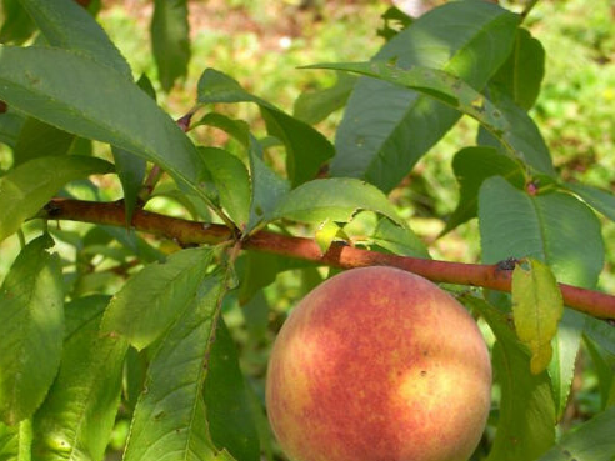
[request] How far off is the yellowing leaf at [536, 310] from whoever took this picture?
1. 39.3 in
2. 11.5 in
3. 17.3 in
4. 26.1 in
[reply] 3
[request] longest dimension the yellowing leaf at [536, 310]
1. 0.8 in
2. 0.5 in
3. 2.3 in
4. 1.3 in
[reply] 4
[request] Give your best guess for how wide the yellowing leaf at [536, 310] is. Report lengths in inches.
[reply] 0.6 in
